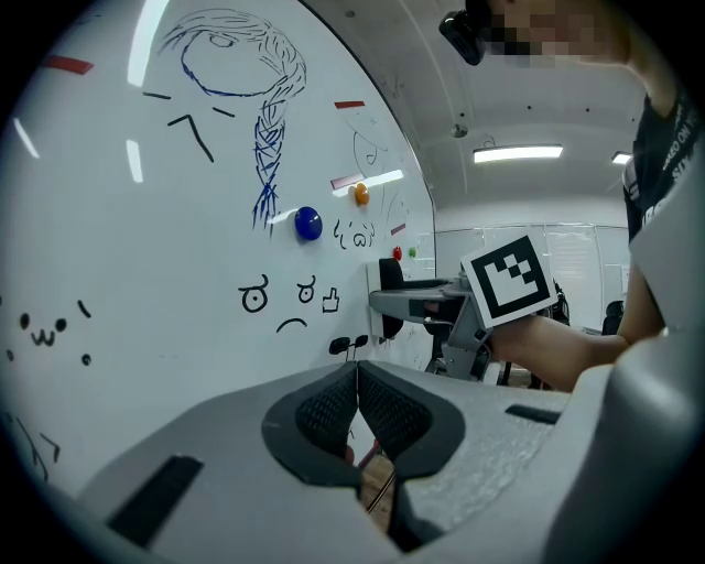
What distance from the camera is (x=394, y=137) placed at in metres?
0.37

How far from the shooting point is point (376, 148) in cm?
26.7

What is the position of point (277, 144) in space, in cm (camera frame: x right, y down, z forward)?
(-6.5, -11.5, 11.0)

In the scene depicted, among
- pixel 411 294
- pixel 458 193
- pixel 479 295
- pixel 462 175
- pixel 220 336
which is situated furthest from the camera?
pixel 458 193

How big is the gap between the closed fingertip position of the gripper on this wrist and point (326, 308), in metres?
0.07

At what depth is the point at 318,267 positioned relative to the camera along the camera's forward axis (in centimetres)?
15.5

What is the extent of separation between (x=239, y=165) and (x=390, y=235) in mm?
264

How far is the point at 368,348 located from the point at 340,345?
6.9cm

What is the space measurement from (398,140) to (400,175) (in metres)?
0.14

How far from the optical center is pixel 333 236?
6.80 inches

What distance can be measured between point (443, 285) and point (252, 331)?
0.20 metres

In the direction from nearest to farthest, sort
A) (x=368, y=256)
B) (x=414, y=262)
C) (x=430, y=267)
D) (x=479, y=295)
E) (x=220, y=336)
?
(x=220, y=336)
(x=479, y=295)
(x=368, y=256)
(x=414, y=262)
(x=430, y=267)

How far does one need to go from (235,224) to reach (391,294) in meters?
0.16

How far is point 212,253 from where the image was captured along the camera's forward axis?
8.1cm

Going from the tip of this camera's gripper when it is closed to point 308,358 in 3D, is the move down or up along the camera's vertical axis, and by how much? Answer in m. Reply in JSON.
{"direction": "down", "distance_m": 0.019}

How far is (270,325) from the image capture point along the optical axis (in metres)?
0.11

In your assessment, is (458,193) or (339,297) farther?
(458,193)

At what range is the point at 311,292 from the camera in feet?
0.48

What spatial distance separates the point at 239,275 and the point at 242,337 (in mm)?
41

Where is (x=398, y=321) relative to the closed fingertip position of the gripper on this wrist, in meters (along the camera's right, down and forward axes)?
(0.059, 0.008, 0.134)

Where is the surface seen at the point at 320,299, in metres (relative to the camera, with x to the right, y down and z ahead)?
(-0.032, 0.018, 0.157)

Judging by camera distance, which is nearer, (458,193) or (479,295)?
(479,295)

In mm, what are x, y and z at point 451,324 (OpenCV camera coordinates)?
(99, 44, 152)

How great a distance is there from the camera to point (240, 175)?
0.297ft

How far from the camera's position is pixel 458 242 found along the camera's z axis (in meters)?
2.58

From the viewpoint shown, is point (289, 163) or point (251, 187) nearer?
point (251, 187)

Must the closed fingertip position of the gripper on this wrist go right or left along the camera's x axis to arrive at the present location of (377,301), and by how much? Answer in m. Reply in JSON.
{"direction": "right", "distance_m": 0.021}
